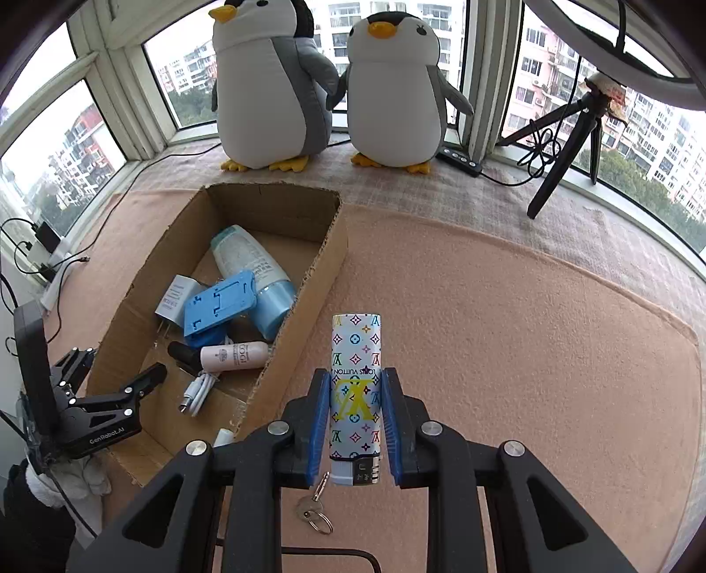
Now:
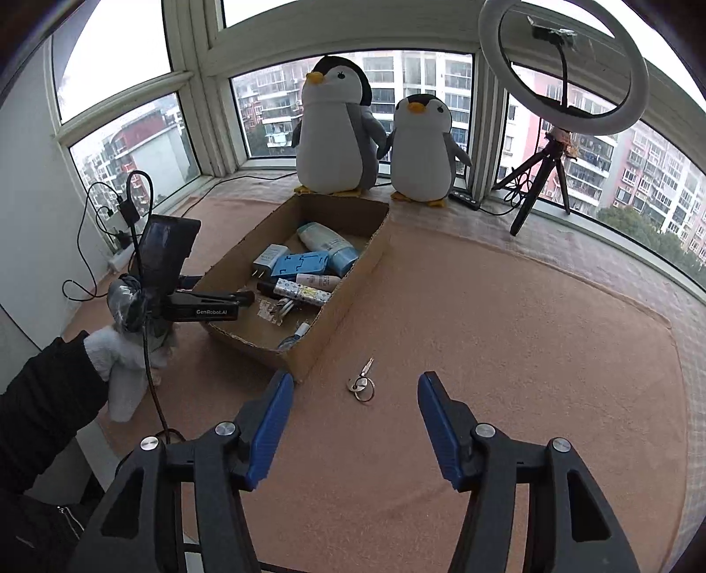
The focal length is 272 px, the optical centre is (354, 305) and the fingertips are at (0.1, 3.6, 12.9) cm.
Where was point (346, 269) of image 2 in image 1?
[276, 324]
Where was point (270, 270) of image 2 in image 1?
[177, 325]
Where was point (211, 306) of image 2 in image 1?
[103, 429]
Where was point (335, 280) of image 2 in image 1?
[259, 352]
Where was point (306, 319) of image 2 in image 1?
[229, 417]
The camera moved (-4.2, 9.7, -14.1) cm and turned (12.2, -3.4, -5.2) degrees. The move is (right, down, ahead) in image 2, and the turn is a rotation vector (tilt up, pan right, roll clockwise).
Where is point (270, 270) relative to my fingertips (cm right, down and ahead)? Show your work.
Match in image 1: (177, 325)
Lens distortion: large, but it has little effect on this depth
Corrected for the turn = (177, 325) rotated by (-12.2, 3.4, 5.2) degrees = (190, 367)
Parallax in y = 367 - 270 = 97 px
Pixels from centre = 367 - 305 = 62 px
Depth = (focal length · move down - pixels from centre · move ahead) / parallax = (272 · 9.7 - 62 · (-14.1)) / 97 = (2638.4 - (-874.2)) / 97 = 3512.6 / 97 = 36.2 cm
Right of the camera ≈ -11.6 cm
Down from the camera ≈ -4.9 cm
Offset = (right, down, depth) - fingertips = (-11.6, -4.9, 36.2) - (0.1, 3.6, 12.9) = (-11.7, -8.5, 23.3) cm
Between the fingers? no
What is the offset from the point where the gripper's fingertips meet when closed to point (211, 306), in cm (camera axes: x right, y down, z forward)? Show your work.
Match in image 1: (103, 429)
Lens distortion: too large to triangulate
Estimated depth ≈ 25.2 cm
Right of the camera ≈ -14.7 cm
Down from the camera ≈ 0.1 cm
Offset = (right, down, depth) - fingertips = (-14.7, 0.1, 25.2) - (0.1, 3.6, 12.9) = (-14.8, -3.5, 12.3) cm
Between the fingers? no
